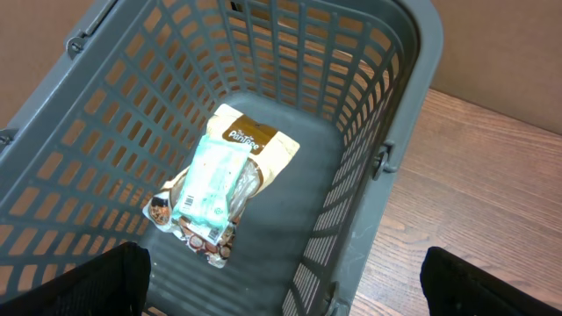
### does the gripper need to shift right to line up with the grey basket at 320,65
yep

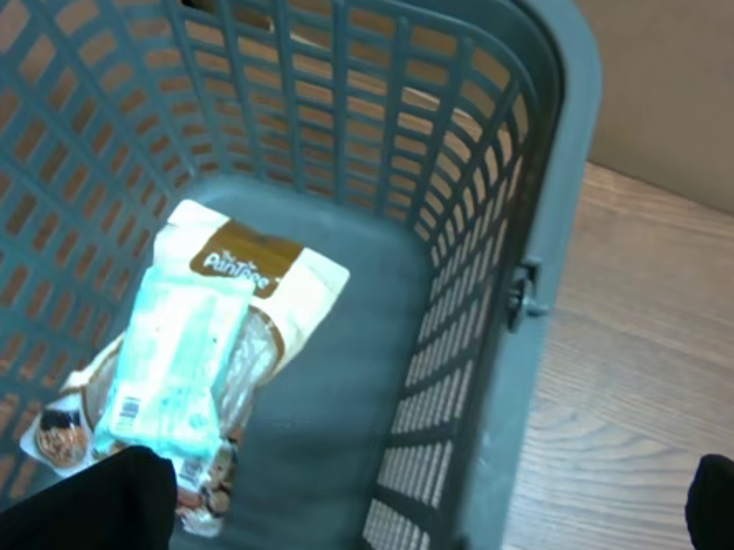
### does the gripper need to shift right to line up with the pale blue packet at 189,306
nope

